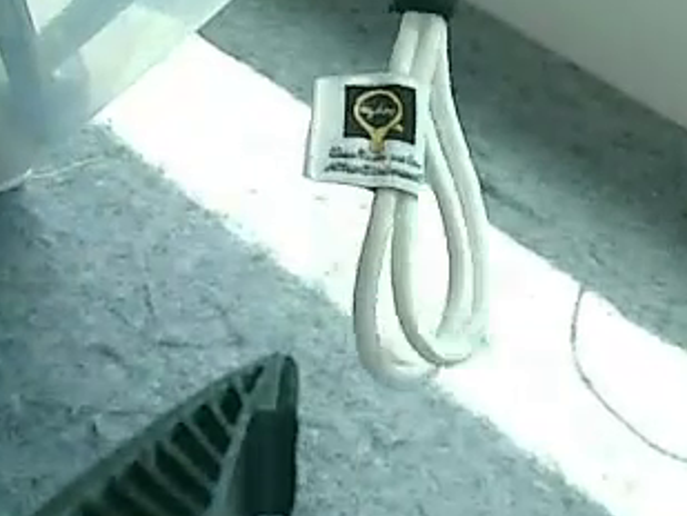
Operator: Report the depth value at the surface at (407,161).
(a) 0.33 metres
(b) 0.55 metres
(c) 0.19 metres
Robot: (c) 0.19 metres
Operator: camera to the surface at (192,356) distance pls
(a) 0.65 metres
(b) 0.33 metres
(c) 1.25 metres
(d) 0.17 metres
Robot: (b) 0.33 metres
Operator: Calculate the distance from the surface at (407,161) to the surface at (283,30).
(a) 0.29 metres
(b) 0.15 metres
(c) 0.58 metres
(d) 0.07 metres
Robot: (a) 0.29 metres
Operator: Find which of the surface at (330,227) and the surface at (167,38) lies farther from the camera.
(a) the surface at (330,227)
(b) the surface at (167,38)
Robot: (a) the surface at (330,227)
Operator: Could you check if the surface at (285,421) is closer to the camera than 0.2 metres?
(a) Yes
(b) No
Robot: (a) Yes
Operator: Does the gap between the lens and the surface at (283,30) exceed 0.8 metres?
(a) No
(b) Yes
Robot: (a) No
